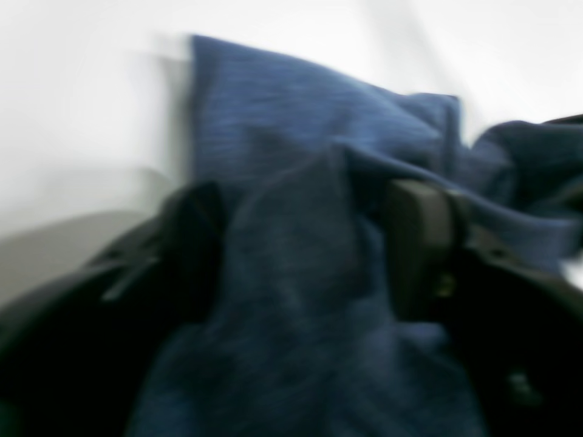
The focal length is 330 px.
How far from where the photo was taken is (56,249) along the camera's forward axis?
0.373ft

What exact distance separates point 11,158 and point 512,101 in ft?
1.015

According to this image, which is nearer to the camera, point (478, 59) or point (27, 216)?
point (27, 216)

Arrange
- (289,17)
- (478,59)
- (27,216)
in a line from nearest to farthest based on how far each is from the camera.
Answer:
(27,216), (289,17), (478,59)

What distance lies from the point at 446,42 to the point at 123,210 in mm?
232

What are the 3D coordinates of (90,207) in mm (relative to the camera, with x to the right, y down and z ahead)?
(-70, -4, 120)

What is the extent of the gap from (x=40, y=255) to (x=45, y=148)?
0.036 meters

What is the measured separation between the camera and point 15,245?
0.359 ft

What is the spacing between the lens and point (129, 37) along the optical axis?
0.442ft

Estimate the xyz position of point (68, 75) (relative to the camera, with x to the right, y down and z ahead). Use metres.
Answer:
(-0.080, -0.051, 0.124)

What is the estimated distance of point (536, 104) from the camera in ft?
0.877

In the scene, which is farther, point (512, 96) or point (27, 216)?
point (512, 96)

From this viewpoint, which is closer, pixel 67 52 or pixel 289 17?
pixel 67 52

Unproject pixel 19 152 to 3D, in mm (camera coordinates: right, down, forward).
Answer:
(-90, -22, 114)

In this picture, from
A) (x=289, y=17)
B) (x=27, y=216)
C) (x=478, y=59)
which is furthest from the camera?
(x=478, y=59)

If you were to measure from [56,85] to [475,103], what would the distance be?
0.243 metres

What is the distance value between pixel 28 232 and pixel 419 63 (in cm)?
22.1

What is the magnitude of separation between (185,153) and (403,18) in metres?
0.175

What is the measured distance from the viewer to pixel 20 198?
0.368ft

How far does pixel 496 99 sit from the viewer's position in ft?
0.793

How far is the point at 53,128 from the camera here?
0.119 meters

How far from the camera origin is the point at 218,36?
0.151 m

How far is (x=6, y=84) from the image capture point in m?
0.115
